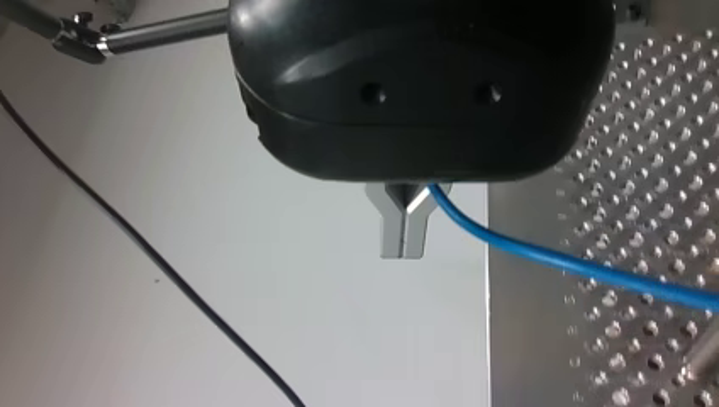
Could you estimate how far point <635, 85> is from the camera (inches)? 15.3 inches
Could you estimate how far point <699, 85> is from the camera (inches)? 14.6 inches
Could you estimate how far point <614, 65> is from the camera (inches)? 15.9 inches
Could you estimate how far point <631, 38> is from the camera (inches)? 16.1 inches
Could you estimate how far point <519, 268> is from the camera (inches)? 13.7 inches
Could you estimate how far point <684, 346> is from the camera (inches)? 11.6 inches
